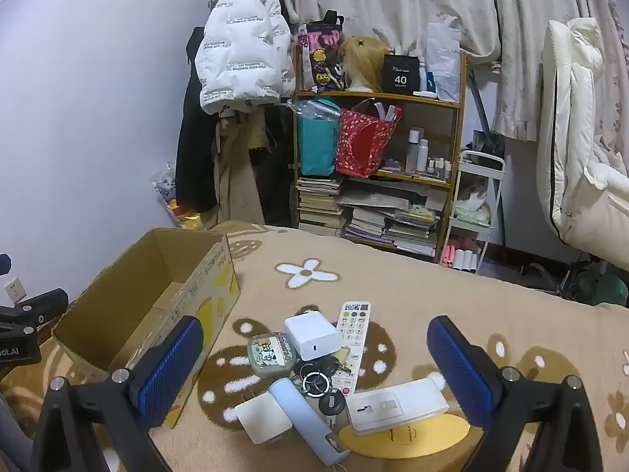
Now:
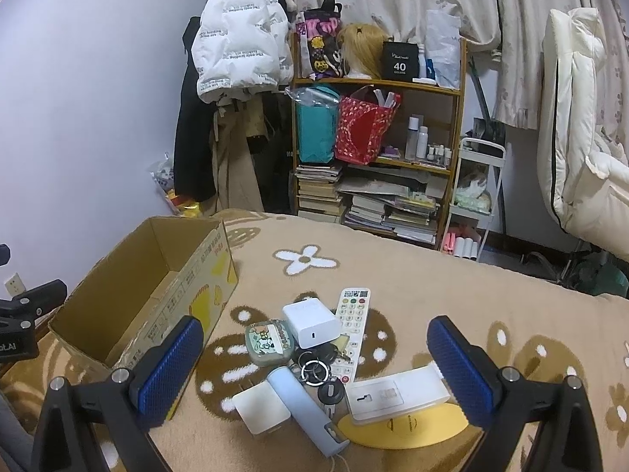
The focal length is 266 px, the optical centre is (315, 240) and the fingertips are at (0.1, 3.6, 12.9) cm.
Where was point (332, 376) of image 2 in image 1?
[333, 387]
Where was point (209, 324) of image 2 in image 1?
[211, 334]
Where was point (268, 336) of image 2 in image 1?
[270, 348]
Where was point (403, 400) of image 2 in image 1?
[403, 411]
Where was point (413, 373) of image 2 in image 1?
[413, 385]
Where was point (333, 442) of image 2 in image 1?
[334, 451]
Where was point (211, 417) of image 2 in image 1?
[213, 426]
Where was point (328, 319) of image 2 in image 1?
[329, 332]
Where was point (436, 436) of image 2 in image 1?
[435, 446]
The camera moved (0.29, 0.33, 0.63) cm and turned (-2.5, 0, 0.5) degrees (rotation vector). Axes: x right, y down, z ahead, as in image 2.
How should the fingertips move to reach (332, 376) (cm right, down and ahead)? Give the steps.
Same point in image 1: (333, 387)
Lens distortion: too large to triangulate
Estimated depth ≈ 26.4 cm
Right of the camera ≈ 1.8 cm
Down from the camera ≈ 14.9 cm
From the fingertips = (right, down, depth) - fingertips = (1.8, 14.9, 26.4) - (0.1, 3.6, 12.9) = (1.7, 11.3, 13.5) cm
Is that point where the fingertips would close? no
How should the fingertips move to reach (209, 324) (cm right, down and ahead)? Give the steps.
Same point in image 1: (211, 334)
Lens distortion: too large to triangulate
Estimated depth ≈ 30.8 cm
Right of the camera ≈ -13.6 cm
Down from the camera ≈ 10.7 cm
From the fingertips = (right, down, depth) - fingertips = (-13.6, 10.7, 30.8) - (0.1, 3.6, 12.9) = (-13.7, 7.1, 17.9) cm
Is that point where the fingertips would close? no
